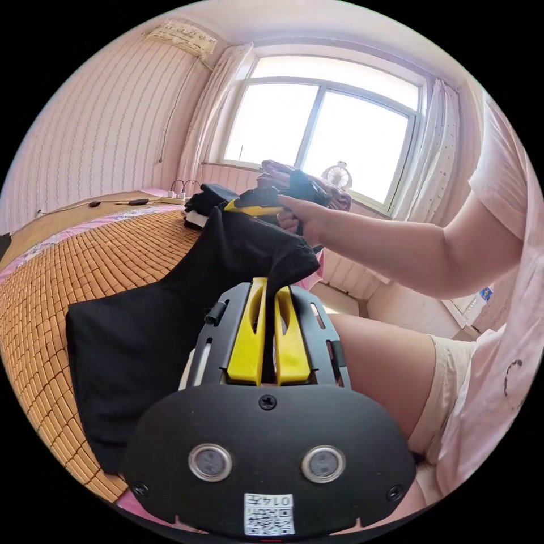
**How far off is the spot at pixel (x=151, y=179) from whoever took this picture? Report lengths in cm. Tell me briefly.**
I'd estimate 141.0 cm.

**How much further from the camera does the spot at pixel (x=338, y=290) appear to be than the spot at pixel (x=243, y=307)? Report lengths in cm. Tell me briefly.**
Roughly 164.8 cm.

**Not the pixel distance, the real one: how far is the spot at pixel (x=338, y=290) from the spot at pixel (x=242, y=344)? Report lengths in cm. Tell me briefly.**
I get 182.7 cm.

**Of the spot at pixel (x=355, y=194) and the spot at pixel (x=169, y=224), which is a longer way from the camera? Tell me briefly.**
Farther: the spot at pixel (x=355, y=194)

**please estimate depth for the spot at pixel (x=242, y=344)
Report lengths in cm. Tell me briefly.**
I'd estimate 7.1 cm.

**What depth does the camera see the spot at pixel (x=151, y=213) at? Report lengths in cm. Tell me briefly.**
Roughly 73.0 cm from the viewpoint.

**Between the spot at pixel (x=151, y=179) and the spot at pixel (x=355, y=194), how far is it? Report lengths in cm. Tell me briefly.**
Straight line: 239.7 cm.

